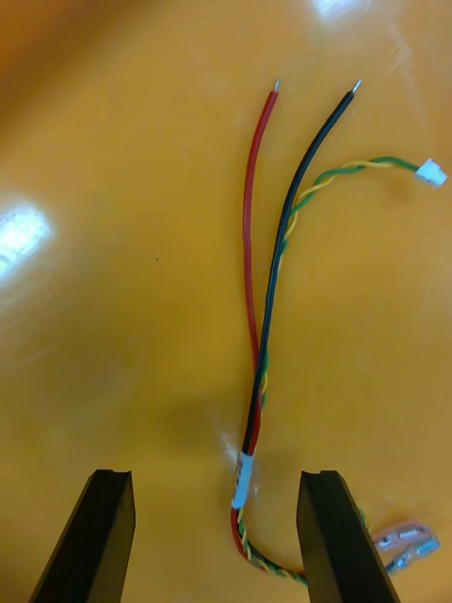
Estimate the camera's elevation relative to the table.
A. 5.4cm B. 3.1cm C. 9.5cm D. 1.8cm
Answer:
C.
